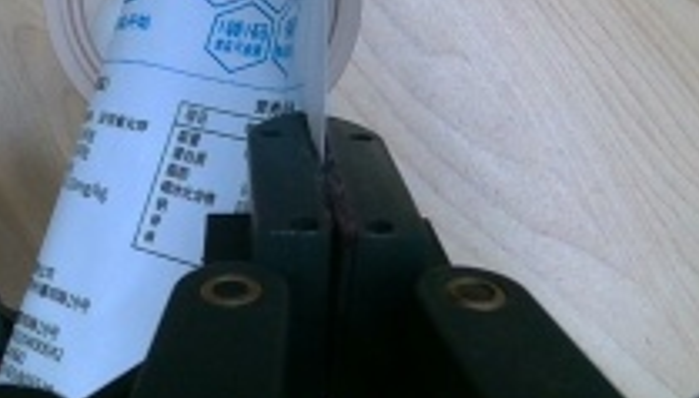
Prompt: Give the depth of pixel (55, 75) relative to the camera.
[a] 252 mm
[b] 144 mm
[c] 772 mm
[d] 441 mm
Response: a

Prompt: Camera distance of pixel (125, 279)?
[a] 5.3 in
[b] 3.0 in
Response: a

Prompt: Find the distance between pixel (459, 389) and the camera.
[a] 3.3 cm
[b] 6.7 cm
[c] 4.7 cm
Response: b

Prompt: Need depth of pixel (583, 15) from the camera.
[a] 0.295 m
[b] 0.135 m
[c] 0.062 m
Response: a

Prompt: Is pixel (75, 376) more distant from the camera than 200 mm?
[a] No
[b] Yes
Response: a

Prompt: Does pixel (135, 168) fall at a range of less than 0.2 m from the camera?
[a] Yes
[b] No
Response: a

